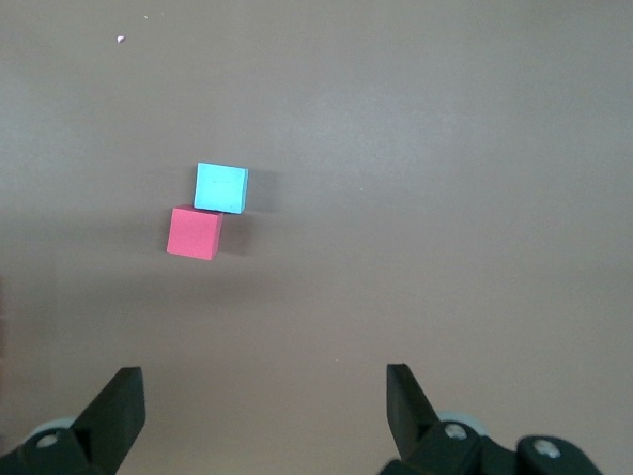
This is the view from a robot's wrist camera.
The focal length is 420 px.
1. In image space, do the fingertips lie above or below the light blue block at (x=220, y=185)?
Below.
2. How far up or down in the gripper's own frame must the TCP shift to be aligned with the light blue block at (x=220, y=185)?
Up by 61 mm.
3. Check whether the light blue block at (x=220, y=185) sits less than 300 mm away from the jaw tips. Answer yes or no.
No.
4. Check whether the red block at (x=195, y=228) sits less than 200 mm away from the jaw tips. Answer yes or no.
No.
